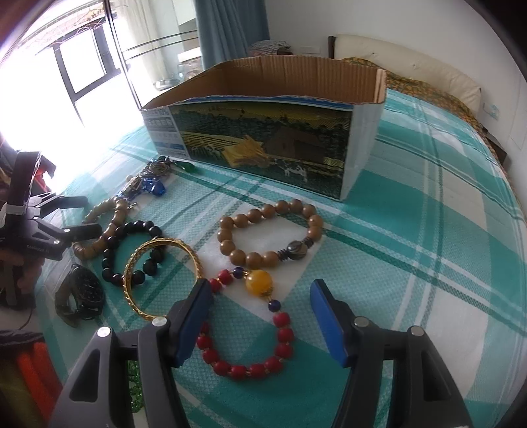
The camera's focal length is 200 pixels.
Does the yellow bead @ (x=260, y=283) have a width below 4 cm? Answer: yes
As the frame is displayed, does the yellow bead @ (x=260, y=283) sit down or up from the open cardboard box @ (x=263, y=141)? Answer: down
